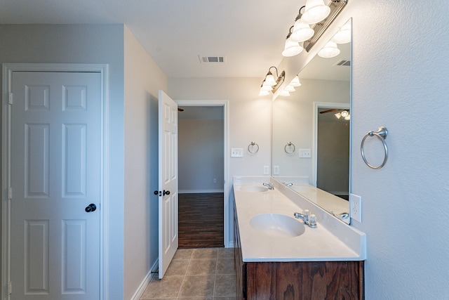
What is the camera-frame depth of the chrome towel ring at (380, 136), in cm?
75.6
